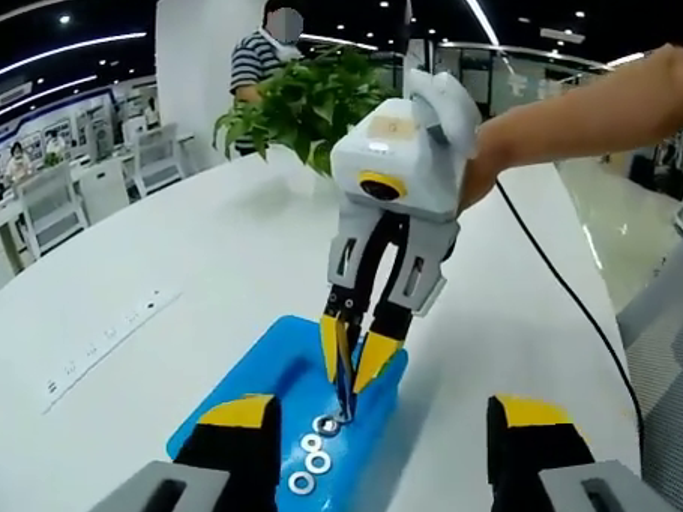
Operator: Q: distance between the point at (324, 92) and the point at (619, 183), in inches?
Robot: 200.6 inches.
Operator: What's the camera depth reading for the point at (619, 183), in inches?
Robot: 131.6 inches.
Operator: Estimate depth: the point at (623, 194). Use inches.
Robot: 117.1 inches.
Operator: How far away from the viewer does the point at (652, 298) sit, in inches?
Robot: 9.5 inches.
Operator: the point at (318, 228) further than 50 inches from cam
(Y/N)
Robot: N.
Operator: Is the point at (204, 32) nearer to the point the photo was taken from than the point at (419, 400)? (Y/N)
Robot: N.
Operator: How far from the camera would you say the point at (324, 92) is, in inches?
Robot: 21.1 inches.
